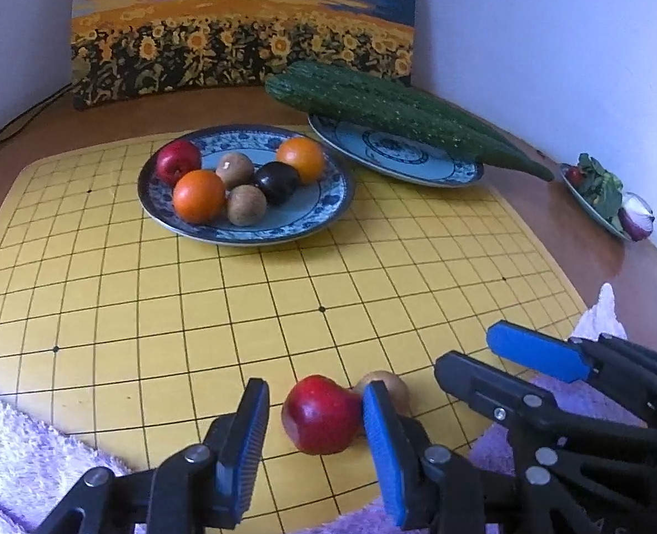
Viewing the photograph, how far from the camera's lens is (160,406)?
4.87 inches

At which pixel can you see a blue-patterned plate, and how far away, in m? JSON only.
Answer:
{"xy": [327, 211], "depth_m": 0.217}

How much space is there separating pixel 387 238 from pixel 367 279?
43mm

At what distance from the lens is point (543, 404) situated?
93mm

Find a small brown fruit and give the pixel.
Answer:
[391, 384]

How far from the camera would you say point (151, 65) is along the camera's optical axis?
0.329m

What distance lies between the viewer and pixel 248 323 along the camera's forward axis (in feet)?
0.530

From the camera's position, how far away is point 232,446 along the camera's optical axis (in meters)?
0.077

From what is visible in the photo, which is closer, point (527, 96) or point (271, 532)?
point (271, 532)

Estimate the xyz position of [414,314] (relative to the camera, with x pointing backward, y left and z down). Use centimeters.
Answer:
(-18.7, -4.8, 2.6)

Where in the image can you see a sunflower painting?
(239, 5)

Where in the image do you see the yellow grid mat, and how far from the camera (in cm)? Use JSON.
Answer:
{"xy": [239, 311], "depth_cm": 16.5}

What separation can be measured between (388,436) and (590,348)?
0.117 meters

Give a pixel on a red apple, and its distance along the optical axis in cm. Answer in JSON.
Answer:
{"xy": [321, 413], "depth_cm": 11.0}

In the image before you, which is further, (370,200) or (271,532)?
(370,200)

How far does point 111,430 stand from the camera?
0.110 meters

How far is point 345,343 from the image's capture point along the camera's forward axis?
0.165 m

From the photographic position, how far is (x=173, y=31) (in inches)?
12.57

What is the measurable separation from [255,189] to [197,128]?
0.528ft

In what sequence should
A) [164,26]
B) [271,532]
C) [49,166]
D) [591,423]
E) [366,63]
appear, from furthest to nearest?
[366,63] → [164,26] → [49,166] → [271,532] → [591,423]

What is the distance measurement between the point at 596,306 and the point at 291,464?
260 mm

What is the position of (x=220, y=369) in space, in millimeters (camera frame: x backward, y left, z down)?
(-142, 48, 45)
